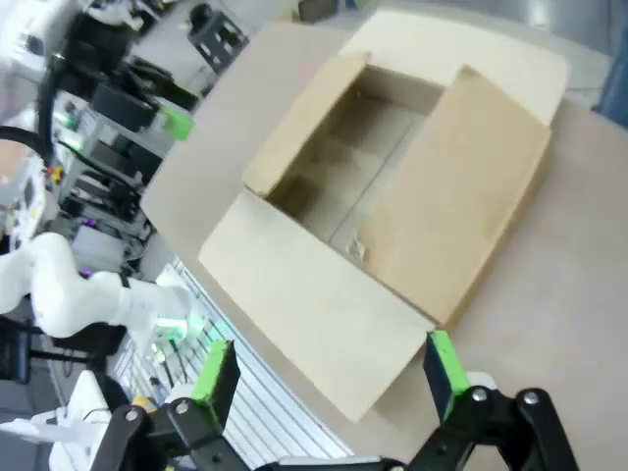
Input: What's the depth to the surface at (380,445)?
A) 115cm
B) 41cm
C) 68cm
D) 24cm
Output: B) 41cm
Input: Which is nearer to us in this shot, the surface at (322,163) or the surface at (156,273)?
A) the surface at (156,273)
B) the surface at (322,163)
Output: B) the surface at (322,163)
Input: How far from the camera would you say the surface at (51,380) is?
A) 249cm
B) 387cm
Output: A) 249cm
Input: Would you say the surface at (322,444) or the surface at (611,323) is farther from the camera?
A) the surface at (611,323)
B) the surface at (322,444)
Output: B) the surface at (322,444)
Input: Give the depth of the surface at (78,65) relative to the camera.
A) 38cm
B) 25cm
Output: B) 25cm
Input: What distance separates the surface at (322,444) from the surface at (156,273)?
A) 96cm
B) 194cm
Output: B) 194cm
